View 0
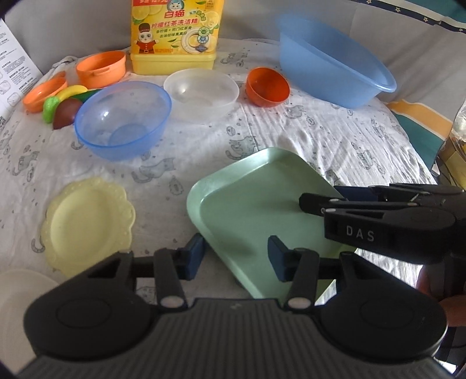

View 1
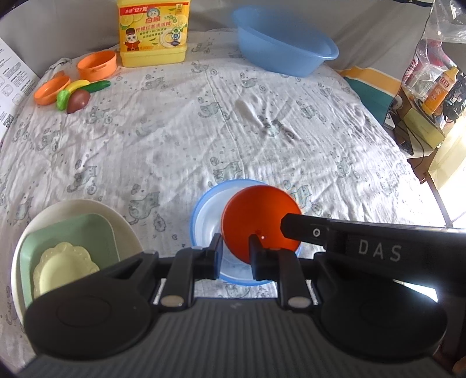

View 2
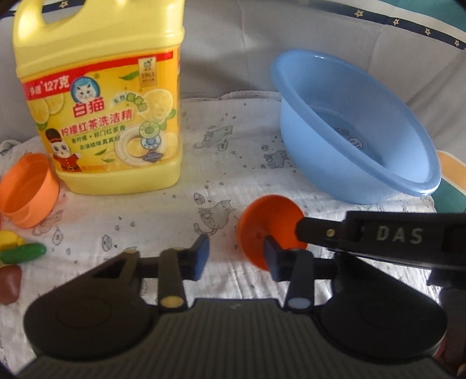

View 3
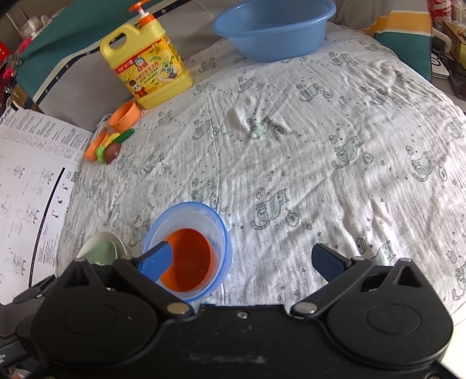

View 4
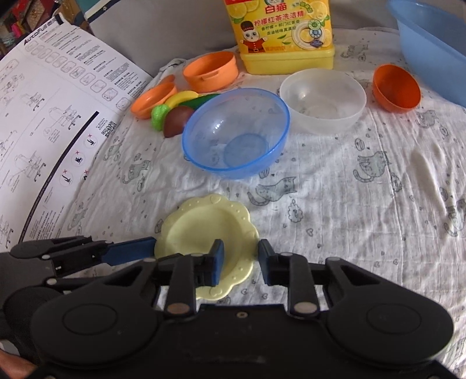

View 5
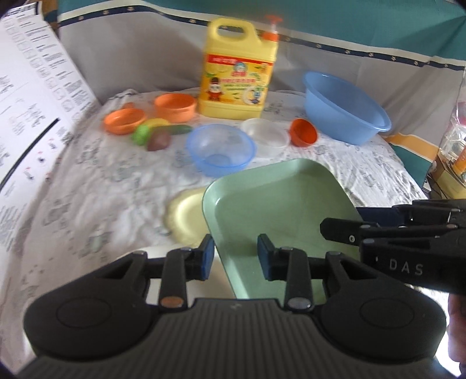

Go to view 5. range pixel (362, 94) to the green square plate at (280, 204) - 23.2 in
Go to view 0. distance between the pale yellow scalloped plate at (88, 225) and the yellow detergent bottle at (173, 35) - 11.4 in
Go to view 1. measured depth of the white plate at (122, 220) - 7.7 in
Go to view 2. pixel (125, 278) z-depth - 2.8 in
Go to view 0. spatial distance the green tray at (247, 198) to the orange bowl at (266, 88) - 7.7 in
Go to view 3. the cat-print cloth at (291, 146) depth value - 10.5 in
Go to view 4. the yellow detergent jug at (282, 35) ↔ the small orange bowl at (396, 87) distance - 6.6 in
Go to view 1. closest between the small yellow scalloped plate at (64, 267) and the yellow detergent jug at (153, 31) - the small yellow scalloped plate
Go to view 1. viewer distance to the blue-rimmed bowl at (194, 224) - 7.5 in
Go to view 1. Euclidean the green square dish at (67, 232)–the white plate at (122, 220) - 2.9 in
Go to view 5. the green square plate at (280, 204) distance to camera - 7.4 in
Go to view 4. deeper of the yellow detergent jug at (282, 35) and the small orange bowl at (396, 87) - the yellow detergent jug
